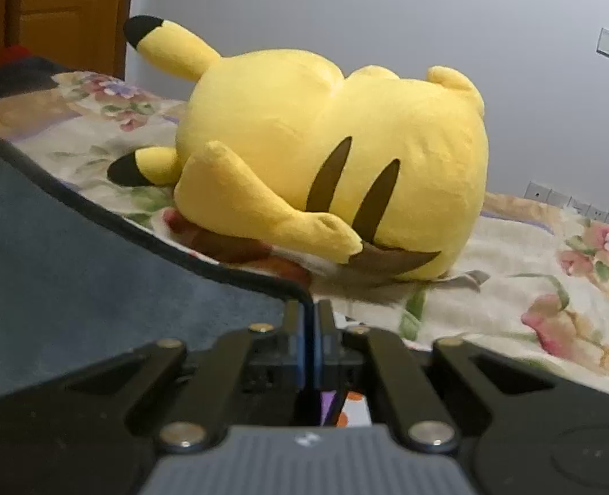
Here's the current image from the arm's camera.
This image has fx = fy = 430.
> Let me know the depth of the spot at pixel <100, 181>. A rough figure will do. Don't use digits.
twenty-two inches
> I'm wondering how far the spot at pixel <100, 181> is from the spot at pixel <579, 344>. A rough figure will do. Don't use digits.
twenty-seven inches
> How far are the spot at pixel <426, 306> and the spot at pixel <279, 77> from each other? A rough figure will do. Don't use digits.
twelve inches
